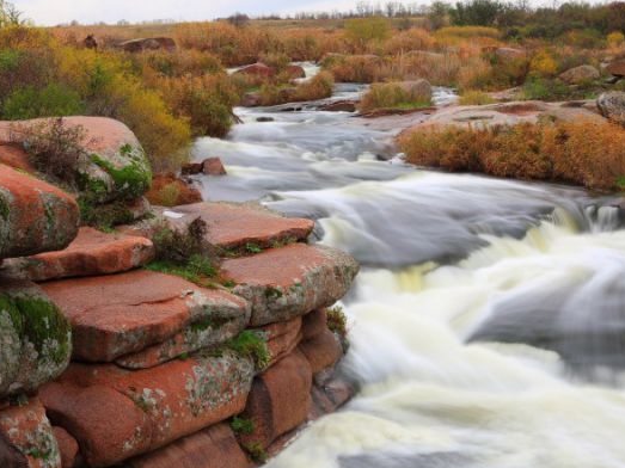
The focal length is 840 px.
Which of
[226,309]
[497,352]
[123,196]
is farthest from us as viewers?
[497,352]

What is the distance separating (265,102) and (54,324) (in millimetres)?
20709

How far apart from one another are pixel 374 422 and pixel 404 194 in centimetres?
673

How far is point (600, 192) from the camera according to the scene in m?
15.4

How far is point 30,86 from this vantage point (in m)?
11.0

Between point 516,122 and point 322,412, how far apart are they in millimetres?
11393

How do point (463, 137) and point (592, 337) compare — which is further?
point (463, 137)

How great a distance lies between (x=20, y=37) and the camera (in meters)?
15.8

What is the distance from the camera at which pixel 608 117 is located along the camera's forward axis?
18.7m

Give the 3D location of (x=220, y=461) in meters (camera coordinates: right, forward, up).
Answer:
(-0.72, 6.54, -1.78)

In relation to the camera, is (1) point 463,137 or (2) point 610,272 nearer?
(2) point 610,272

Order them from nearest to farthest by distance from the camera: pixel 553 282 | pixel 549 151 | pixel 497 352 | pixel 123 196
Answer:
pixel 123 196 < pixel 497 352 < pixel 553 282 < pixel 549 151

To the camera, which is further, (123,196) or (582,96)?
(582,96)

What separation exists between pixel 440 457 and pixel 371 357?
1797 mm

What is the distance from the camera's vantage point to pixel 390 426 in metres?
7.78

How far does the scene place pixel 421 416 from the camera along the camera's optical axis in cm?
804

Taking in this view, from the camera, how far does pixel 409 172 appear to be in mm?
16423

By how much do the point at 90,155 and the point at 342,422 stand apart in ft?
11.3

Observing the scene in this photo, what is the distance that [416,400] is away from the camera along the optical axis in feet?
27.3

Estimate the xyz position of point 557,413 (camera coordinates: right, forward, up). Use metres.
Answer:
(2.30, 8.08, -1.69)

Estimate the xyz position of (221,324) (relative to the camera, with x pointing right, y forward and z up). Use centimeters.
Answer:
(-73, 674, -73)

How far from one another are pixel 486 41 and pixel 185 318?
1330 inches

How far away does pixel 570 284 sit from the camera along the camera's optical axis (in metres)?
11.2
